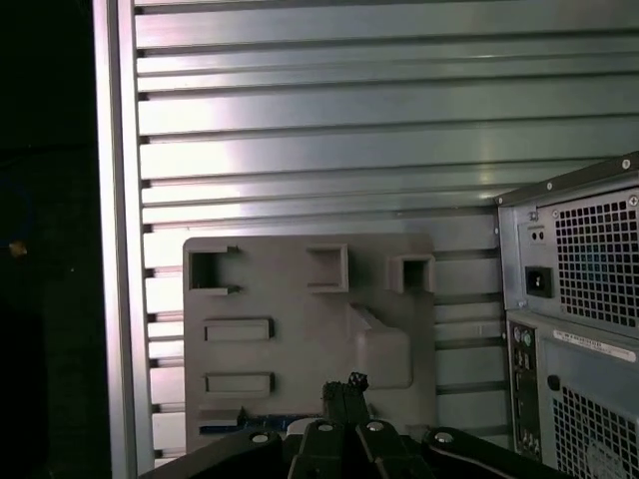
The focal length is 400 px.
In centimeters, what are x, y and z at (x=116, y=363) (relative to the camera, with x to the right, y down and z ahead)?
(-17.7, 10.4, 34.4)

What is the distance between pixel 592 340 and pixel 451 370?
0.135m

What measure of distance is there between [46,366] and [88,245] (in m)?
0.371

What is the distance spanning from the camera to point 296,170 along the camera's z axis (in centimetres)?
35.3

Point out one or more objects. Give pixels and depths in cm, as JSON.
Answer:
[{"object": "computer case", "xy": [588, 328], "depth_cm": 25.3}, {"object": "big raised block", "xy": [385, 348], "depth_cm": 20.5}, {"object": "grey holder tray", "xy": [299, 298], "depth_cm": 34.2}]

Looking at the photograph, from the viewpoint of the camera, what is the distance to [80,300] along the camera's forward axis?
1.150 meters

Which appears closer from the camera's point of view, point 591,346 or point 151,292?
point 591,346

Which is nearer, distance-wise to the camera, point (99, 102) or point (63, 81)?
point (99, 102)

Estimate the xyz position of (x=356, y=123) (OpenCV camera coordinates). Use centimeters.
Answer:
(3.5, -10.9, 35.5)

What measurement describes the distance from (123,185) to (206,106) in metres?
0.102

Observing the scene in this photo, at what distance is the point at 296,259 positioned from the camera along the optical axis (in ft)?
1.125

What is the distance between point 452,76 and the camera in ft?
1.174

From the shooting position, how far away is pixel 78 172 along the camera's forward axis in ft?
3.809

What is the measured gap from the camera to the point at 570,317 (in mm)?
278

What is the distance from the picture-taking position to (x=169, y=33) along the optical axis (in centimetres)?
35.6

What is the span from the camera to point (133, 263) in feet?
1.140

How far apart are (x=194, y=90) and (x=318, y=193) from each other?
0.146m

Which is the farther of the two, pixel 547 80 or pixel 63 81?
pixel 63 81
